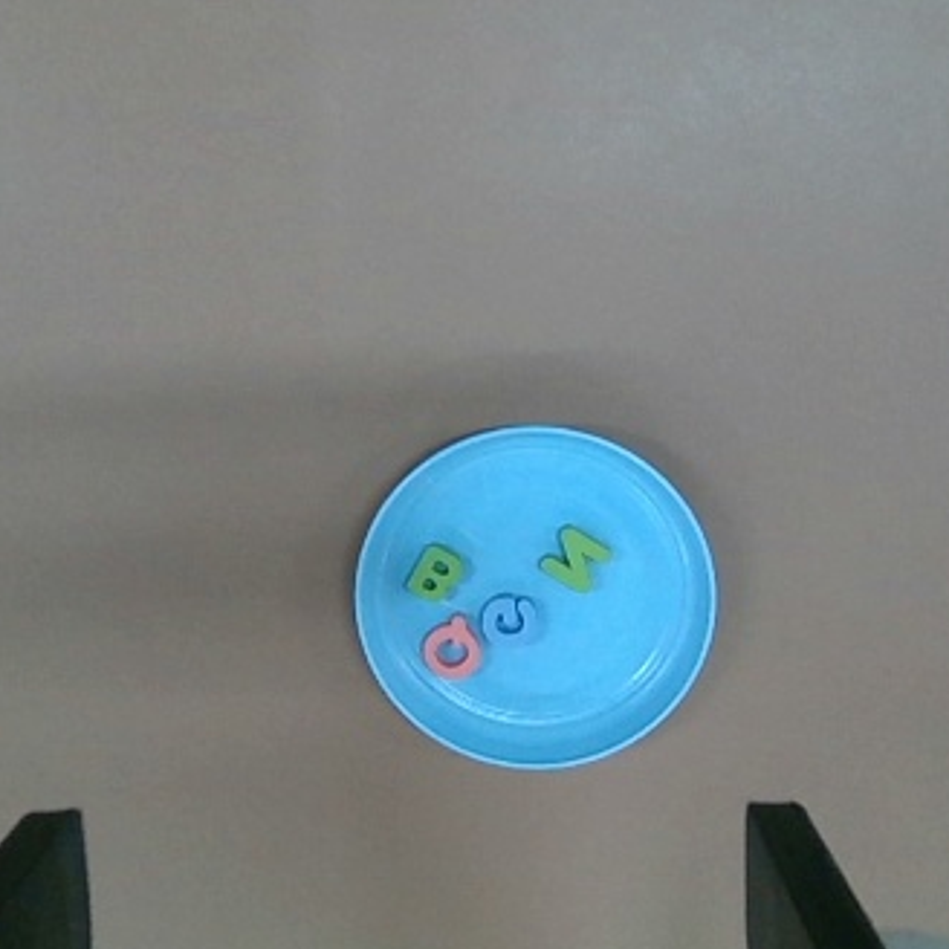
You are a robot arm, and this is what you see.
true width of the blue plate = 0.199 m
